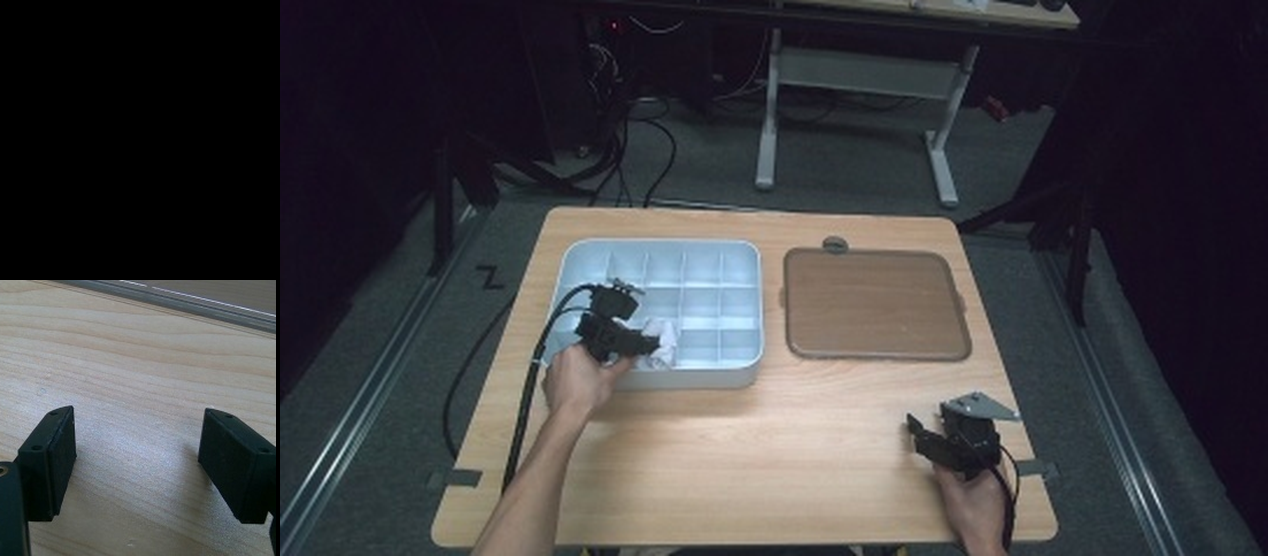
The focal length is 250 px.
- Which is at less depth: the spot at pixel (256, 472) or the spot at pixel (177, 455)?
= spot at pixel (256, 472)
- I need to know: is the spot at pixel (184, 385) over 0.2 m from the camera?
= no
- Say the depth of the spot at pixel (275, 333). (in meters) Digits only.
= 0.165
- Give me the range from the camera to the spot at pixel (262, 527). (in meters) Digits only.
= 0.105
